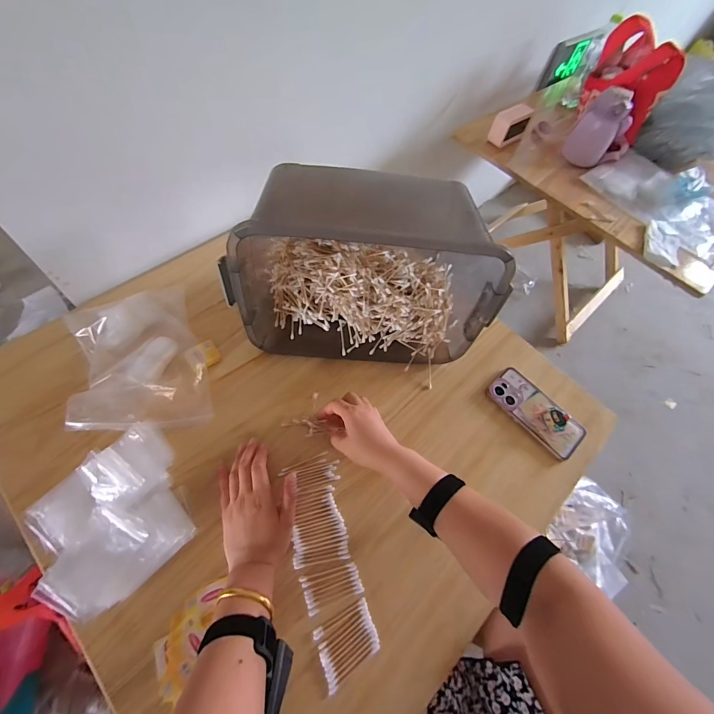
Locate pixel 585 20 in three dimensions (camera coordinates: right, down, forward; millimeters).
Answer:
(1053, -1549, 1605)

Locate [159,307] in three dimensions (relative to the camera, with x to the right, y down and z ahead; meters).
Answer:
(-0.333, -0.084, 0.587)

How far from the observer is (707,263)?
0.91 metres

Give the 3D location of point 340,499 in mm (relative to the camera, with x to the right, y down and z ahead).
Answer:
(-24, 205, 501)

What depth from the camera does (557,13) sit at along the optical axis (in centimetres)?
172.4

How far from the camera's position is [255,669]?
0.32 m

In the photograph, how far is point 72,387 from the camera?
53.7cm

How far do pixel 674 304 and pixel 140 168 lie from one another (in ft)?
6.85

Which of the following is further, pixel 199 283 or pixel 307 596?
pixel 199 283

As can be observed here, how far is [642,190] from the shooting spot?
1.02 meters

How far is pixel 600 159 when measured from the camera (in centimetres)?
103.1

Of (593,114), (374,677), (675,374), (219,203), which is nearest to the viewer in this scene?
(374,677)

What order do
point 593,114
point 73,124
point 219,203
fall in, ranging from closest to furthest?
1. point 73,124
2. point 219,203
3. point 593,114

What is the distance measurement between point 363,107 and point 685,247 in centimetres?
93.6

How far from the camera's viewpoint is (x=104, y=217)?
2.045 feet

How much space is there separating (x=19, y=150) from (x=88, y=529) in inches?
20.48

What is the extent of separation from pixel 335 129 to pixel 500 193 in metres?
1.25

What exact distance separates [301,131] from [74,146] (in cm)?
47.8

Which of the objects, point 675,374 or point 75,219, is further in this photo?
point 675,374

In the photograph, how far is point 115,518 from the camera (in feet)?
1.43

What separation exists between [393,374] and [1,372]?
1.939 ft

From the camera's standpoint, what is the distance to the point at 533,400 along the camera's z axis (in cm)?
60.3

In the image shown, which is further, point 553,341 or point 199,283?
point 553,341
